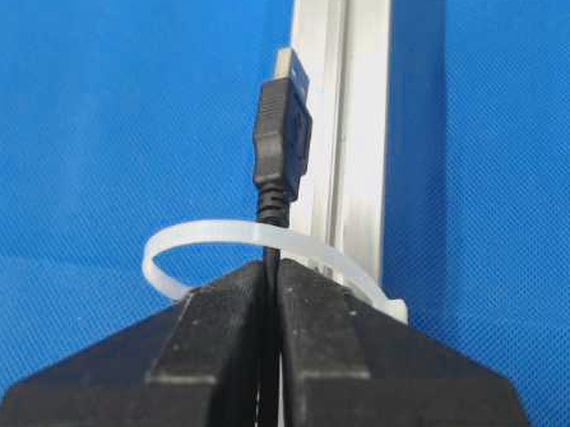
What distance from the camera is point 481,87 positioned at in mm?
272

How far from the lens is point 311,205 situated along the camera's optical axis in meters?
0.222

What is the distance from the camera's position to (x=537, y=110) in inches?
10.59

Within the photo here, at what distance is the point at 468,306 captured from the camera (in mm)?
236

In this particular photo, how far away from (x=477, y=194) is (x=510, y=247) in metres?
0.020

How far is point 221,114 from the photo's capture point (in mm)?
265

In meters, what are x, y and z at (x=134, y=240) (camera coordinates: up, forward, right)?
(-0.008, 0.244, -0.044)

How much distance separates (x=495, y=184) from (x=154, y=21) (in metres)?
0.125

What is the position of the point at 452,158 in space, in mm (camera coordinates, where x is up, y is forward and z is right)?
(17, 260, 52)

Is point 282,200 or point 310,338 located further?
point 282,200

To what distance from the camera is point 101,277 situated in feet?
0.781

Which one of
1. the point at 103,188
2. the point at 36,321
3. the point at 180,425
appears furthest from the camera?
the point at 103,188

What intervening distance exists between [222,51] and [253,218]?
0.063 m

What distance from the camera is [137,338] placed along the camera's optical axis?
9.8 cm

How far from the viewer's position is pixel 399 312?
0.194 metres

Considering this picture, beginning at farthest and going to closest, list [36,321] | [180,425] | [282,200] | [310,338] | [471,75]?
[471,75] > [36,321] > [282,200] > [310,338] > [180,425]

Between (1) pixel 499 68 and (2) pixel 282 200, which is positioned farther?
(1) pixel 499 68

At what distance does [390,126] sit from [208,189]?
6.1cm

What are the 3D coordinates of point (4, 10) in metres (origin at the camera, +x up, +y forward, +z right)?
(0.069, 0.283, -0.095)

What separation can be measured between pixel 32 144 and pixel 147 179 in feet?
0.126

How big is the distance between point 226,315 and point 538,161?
175 millimetres

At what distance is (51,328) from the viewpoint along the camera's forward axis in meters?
0.230

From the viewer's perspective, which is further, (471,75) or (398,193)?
(471,75)
